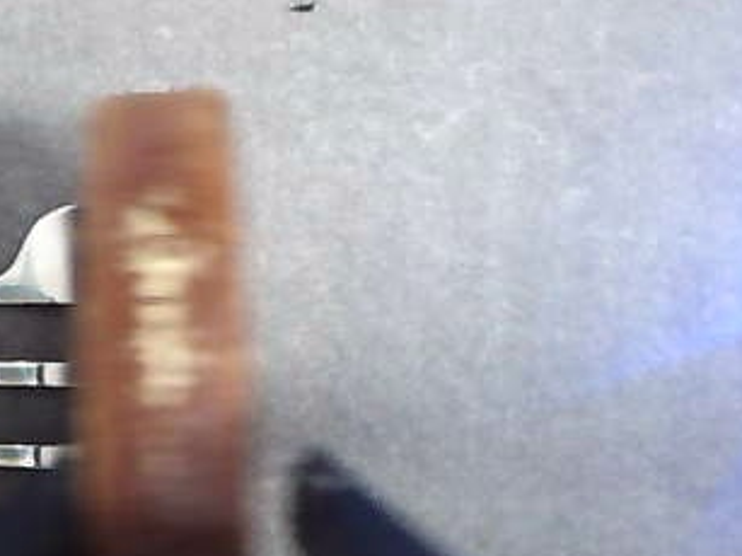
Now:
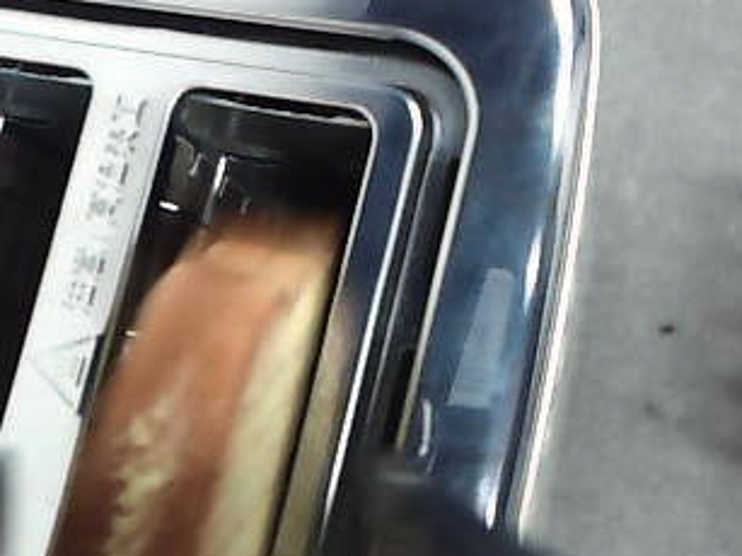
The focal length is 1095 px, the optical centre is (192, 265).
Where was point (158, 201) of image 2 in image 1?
out of view
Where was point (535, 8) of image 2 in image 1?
out of view
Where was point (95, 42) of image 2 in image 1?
out of view
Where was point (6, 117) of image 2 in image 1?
out of view
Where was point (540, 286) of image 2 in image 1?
moved
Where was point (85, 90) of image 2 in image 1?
out of view
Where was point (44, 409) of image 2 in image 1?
out of view
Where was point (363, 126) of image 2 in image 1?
out of view
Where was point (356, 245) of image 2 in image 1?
out of view
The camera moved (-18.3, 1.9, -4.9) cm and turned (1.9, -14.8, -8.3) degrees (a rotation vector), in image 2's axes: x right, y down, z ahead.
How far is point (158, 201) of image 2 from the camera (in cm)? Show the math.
In image 1: out of view, so can't triangulate
Estimated depth ~ 19.9 cm
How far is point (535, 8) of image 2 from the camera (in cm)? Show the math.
In image 1: out of view, so can't triangulate
Estimated depth ~ 17.8 cm
